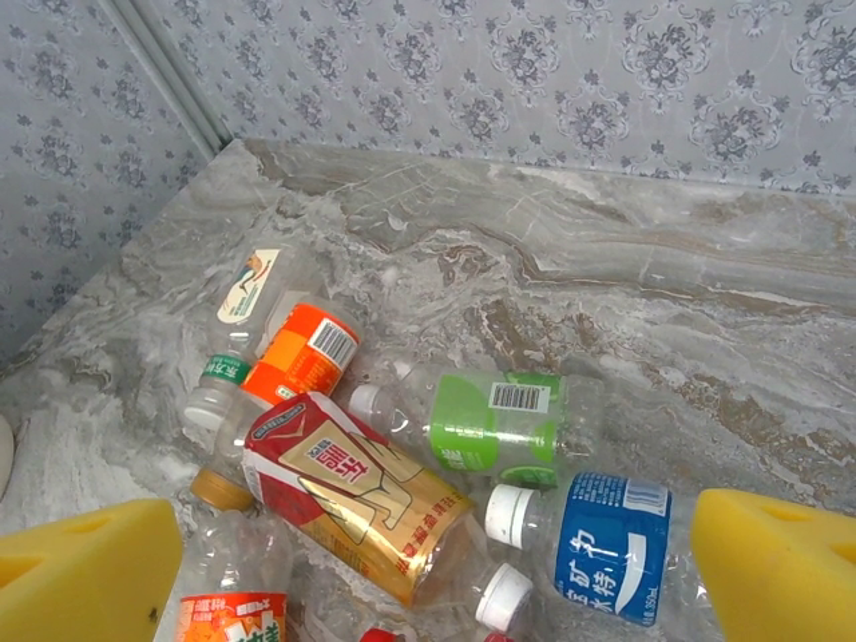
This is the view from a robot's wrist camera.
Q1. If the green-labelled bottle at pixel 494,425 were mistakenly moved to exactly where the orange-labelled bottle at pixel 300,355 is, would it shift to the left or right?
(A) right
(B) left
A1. (B) left

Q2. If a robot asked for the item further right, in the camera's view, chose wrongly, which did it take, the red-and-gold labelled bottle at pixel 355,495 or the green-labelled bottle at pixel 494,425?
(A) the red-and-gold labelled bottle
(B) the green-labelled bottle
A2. (A) the red-and-gold labelled bottle

